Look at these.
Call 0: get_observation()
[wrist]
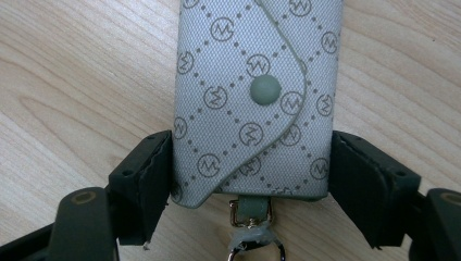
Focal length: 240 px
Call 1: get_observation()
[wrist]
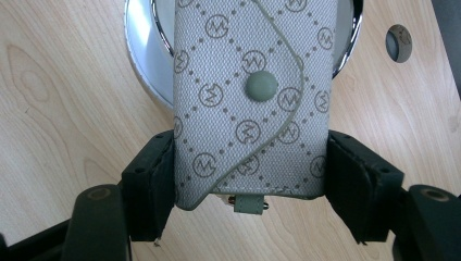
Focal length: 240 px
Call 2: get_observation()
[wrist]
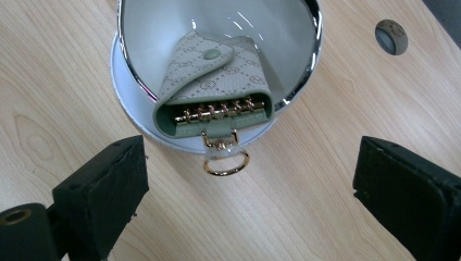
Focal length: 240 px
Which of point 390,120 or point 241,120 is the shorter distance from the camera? point 241,120
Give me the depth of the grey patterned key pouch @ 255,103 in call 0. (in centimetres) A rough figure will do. 7
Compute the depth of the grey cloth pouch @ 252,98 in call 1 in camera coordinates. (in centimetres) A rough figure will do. 8
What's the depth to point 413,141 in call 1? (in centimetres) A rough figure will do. 32
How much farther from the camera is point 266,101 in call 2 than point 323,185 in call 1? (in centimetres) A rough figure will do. 3
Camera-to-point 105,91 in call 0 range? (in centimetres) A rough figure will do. 11
